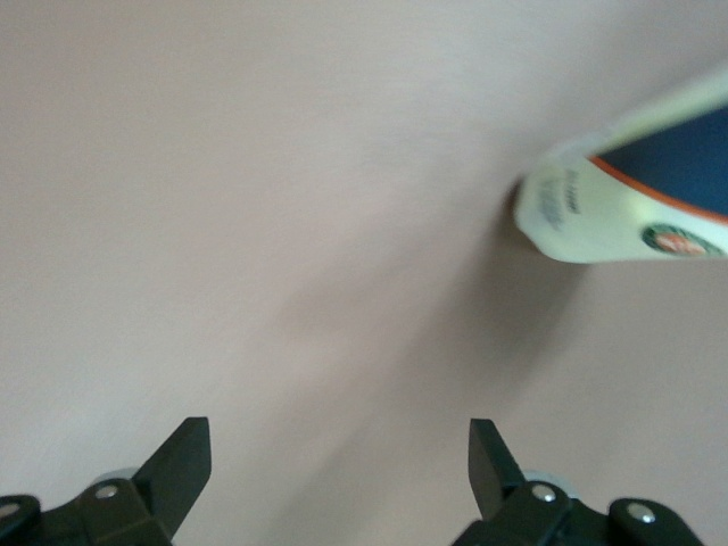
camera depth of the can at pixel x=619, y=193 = 20 centimetres
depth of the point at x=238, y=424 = 27 centimetres
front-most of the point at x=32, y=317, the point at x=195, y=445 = The point at x=195, y=445
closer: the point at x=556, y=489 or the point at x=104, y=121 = The point at x=556, y=489
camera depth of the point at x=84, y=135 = 25 centimetres
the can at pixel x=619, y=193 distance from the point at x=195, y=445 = 20 centimetres
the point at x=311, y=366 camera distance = 27 centimetres
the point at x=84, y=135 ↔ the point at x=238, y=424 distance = 19 centimetres
